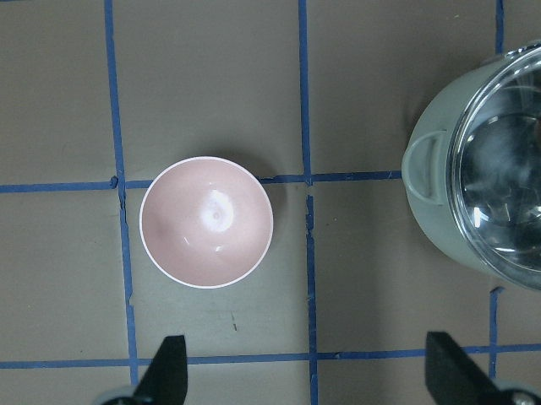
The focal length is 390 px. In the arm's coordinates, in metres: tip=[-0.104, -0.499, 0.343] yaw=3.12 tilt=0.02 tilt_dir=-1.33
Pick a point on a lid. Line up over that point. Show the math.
Lid: at (494, 158)
Going straight down, the gripper lands at: (284, 225)
Gap right in the image ≈ 0.240 m
Gap up in the image ≈ 0.084 m
Image right, in the arm's axes = (cos(yaw), sin(yaw)) = (cos(3.12), sin(3.12)) = (-1.000, 0.022)
Image up, in the arm's axes = (-sin(yaw), cos(yaw)) = (-0.022, -1.000)
Move = gap right · image right + gap up · image up = 0.240 · (-1.000, 0.022) + 0.084 · (-0.022, -1.000) = (-0.242, -0.079) m
Target = tip + move = (-0.104, -0.499) + (-0.242, -0.079) = (-0.346, -0.578) m
Length of the move = √((-0.242)² + (-0.079)²) = 0.255 m
Lined up before moving (within 0.02 m)? 0.255 ≥ 0.02, so no
